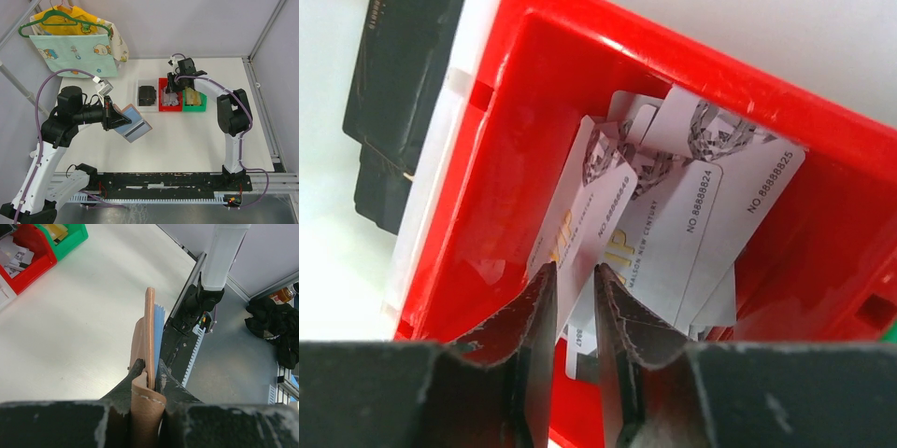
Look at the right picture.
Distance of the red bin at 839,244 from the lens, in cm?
11.3 centimeters
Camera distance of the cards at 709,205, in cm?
15.7 centimeters
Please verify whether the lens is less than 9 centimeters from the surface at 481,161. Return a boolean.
False
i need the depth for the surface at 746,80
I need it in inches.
3.6 inches
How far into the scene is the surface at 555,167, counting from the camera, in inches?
6.4 inches
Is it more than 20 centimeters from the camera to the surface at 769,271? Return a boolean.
False
